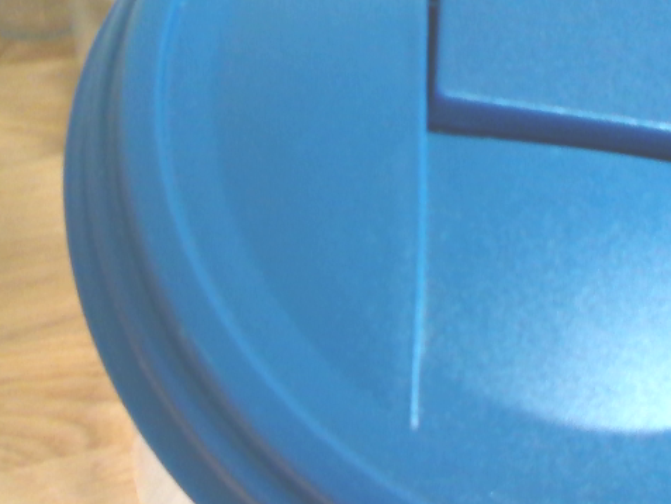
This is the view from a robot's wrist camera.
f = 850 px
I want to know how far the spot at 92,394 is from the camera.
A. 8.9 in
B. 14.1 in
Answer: B
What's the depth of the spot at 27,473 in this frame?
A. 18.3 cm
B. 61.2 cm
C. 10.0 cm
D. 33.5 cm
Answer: D
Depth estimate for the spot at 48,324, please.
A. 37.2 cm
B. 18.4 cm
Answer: A
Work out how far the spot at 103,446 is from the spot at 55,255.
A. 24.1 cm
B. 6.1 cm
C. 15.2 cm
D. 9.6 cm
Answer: D
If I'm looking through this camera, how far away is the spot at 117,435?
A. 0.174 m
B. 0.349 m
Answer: B
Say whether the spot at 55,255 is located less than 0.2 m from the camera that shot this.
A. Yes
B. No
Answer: B
